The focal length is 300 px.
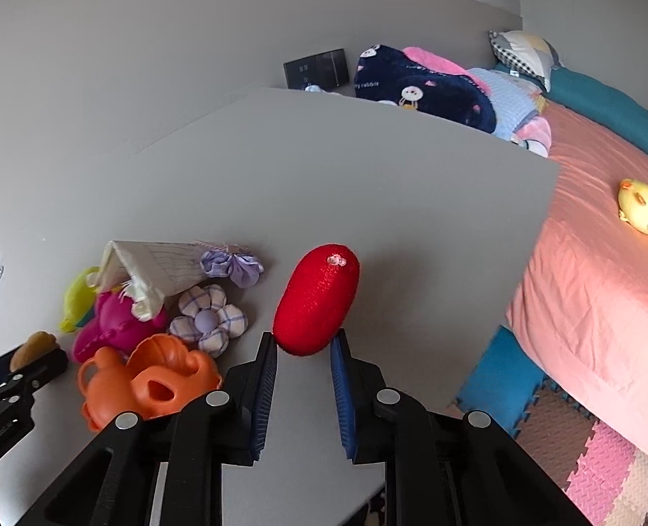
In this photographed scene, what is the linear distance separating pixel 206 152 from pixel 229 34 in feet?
0.862

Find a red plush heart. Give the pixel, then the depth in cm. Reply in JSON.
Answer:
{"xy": [316, 298], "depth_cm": 10.5}

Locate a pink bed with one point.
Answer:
[608, 254]

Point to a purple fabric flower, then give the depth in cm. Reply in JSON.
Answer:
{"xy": [232, 265], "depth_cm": 16.9}

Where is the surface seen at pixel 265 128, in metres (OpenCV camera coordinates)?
(-0.071, -0.169, 0.347)

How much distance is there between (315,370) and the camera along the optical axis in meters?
0.141

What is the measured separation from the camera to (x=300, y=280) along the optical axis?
0.110m

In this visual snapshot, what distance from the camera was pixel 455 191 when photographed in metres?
0.220

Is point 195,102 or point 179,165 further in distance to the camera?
point 195,102

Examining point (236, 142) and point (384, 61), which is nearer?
point (236, 142)

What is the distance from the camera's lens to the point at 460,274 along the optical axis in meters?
0.168

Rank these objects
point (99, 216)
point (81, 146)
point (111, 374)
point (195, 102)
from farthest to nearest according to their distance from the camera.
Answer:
point (195, 102)
point (81, 146)
point (99, 216)
point (111, 374)

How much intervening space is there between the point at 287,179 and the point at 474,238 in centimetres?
16.1

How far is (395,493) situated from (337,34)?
0.741m

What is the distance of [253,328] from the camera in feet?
0.527

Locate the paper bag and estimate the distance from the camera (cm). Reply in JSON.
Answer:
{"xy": [150, 269], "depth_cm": 12.6}

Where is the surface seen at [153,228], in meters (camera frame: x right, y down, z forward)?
(-0.152, -0.032, 0.239)

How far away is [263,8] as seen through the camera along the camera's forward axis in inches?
15.44

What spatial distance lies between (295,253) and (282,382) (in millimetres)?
86

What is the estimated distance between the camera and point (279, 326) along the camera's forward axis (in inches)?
4.49

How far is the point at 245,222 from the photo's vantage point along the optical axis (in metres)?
0.224
